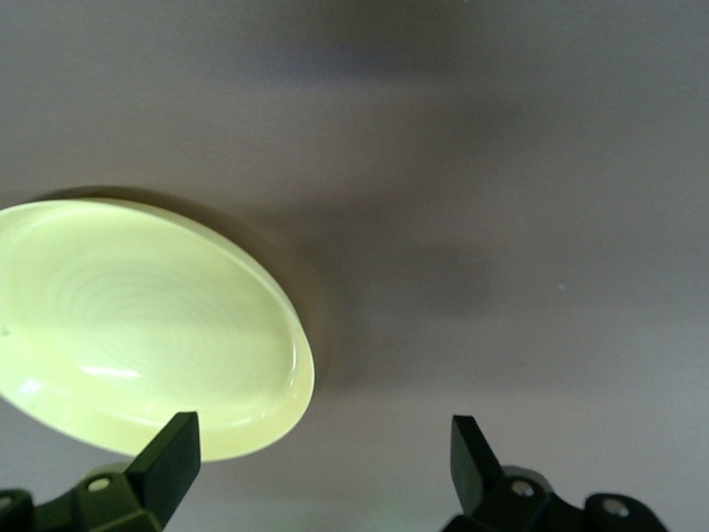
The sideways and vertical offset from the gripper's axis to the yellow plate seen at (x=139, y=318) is 4.1 inches left and 1.0 inches up.
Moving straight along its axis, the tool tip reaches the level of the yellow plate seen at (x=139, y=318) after 2.7 inches.
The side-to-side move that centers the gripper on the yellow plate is 4.1 inches left.
